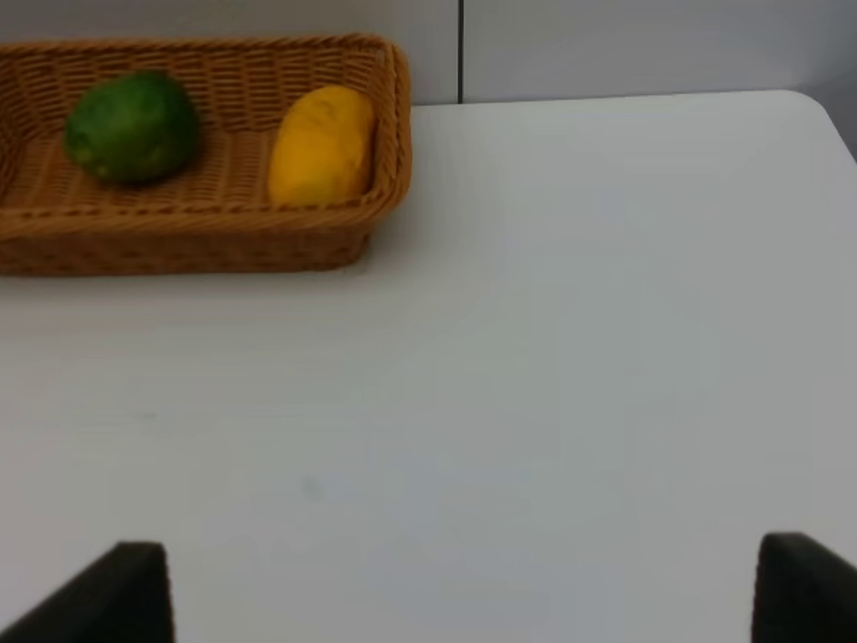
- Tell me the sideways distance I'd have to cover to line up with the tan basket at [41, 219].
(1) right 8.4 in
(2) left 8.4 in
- 2
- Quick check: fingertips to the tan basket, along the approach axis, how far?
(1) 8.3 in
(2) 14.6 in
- 2
